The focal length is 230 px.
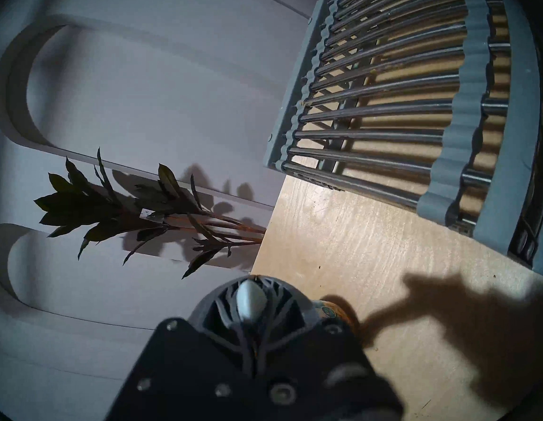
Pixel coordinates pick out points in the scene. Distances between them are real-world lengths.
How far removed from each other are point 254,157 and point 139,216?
2.934ft

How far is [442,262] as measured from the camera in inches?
6.30

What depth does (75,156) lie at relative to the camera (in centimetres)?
118.2

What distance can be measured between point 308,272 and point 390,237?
120 mm

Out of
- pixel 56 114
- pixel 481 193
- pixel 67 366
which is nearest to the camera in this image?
pixel 481 193

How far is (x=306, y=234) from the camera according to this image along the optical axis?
12.56 inches

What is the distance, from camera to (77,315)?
1.518 m

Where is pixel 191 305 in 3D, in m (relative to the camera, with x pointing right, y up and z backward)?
(-0.667, -0.797, -1.844)

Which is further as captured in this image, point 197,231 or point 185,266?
point 185,266

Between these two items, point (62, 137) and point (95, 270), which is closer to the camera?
point (62, 137)

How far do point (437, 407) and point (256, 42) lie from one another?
1.679 metres

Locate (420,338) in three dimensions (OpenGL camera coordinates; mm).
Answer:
(113, -95, -157)

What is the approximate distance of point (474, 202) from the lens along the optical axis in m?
0.148

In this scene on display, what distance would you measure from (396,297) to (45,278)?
2168 mm

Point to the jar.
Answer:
(337, 313)

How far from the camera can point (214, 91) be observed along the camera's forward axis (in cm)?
146.5

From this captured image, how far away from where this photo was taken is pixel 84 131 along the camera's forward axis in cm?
125.0

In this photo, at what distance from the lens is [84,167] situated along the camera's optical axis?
45.45 inches
